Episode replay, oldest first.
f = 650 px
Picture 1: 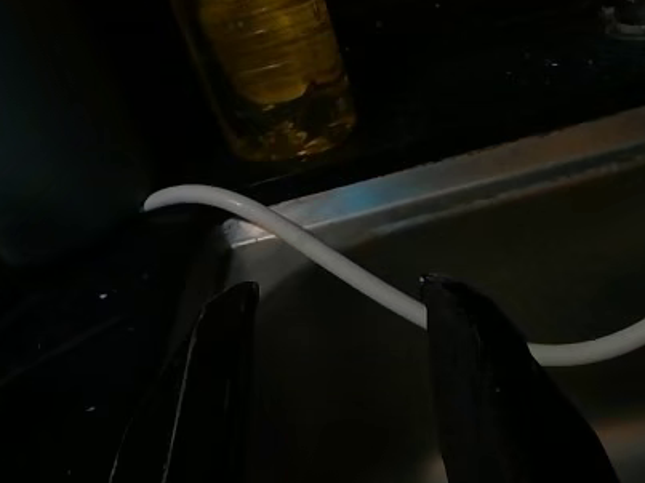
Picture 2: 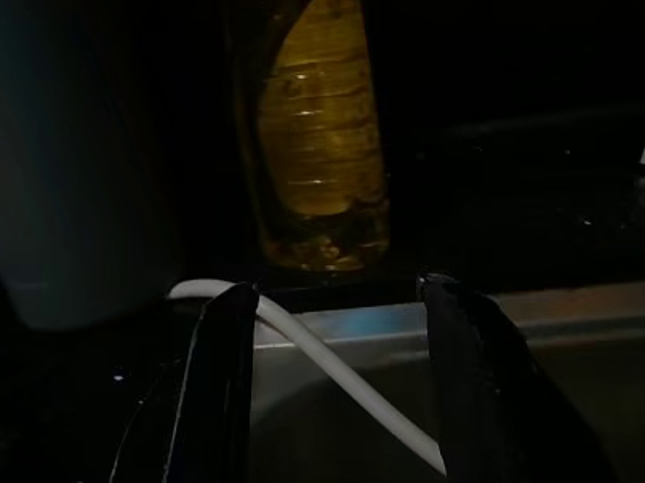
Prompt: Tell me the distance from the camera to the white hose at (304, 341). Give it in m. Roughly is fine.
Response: Approx. 0.34 meters

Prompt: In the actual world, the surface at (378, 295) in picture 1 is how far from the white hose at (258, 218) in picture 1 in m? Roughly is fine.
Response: Approx. 0.07 meters

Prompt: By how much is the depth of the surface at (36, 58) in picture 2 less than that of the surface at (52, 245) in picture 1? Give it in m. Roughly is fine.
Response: 0.05 meters

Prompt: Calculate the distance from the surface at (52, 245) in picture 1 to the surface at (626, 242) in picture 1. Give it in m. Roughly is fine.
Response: Approx. 0.30 meters

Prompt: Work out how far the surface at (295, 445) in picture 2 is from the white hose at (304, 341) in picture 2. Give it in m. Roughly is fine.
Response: Approx. 0.05 meters

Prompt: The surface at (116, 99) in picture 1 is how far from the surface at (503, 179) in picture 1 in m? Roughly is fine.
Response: Approx. 0.21 meters

